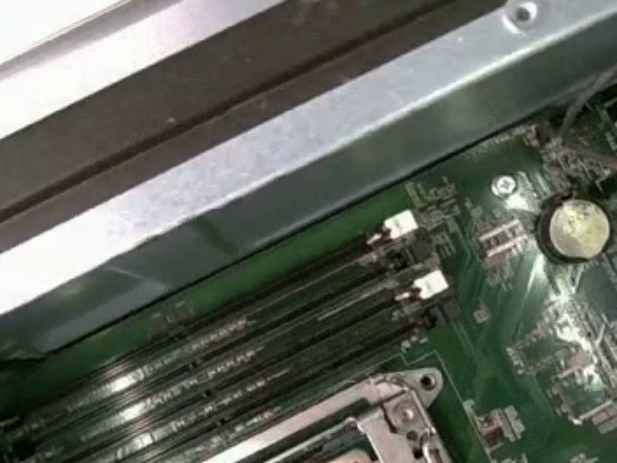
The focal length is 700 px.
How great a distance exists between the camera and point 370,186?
22.2 centimetres

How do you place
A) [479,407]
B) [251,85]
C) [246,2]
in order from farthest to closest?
[246,2], [479,407], [251,85]

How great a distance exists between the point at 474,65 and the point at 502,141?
0.518 ft

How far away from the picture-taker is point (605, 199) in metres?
0.234

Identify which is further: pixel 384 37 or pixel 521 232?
pixel 521 232

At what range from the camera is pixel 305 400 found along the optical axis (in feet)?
0.737

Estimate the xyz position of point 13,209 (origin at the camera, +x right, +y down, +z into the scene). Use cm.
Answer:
(-3.4, -0.3, 8.1)

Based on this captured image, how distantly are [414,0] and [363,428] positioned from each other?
0.160 meters

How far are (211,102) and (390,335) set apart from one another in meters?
0.154

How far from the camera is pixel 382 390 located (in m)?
0.224

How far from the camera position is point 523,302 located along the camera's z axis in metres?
0.230

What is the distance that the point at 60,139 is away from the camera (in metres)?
0.081

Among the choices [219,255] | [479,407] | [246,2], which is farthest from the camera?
[246,2]

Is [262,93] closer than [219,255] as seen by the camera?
Yes

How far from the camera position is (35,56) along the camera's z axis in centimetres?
26.5

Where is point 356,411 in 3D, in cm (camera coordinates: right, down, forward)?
(1.6, 5.8, 22.2)

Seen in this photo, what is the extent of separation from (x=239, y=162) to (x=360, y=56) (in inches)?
0.76

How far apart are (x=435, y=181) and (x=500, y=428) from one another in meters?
0.084

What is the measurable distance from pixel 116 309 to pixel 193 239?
6.9 cm

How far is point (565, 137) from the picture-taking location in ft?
0.722

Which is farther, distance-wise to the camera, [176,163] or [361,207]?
[361,207]

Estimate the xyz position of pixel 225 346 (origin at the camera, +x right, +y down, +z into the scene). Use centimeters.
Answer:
(-2.7, 3.8, 22.4)

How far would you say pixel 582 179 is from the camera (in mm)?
235
